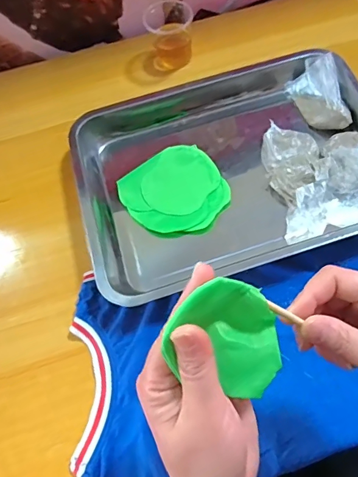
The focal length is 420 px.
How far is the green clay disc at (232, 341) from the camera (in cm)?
23.1
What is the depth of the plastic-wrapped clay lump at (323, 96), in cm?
52.1
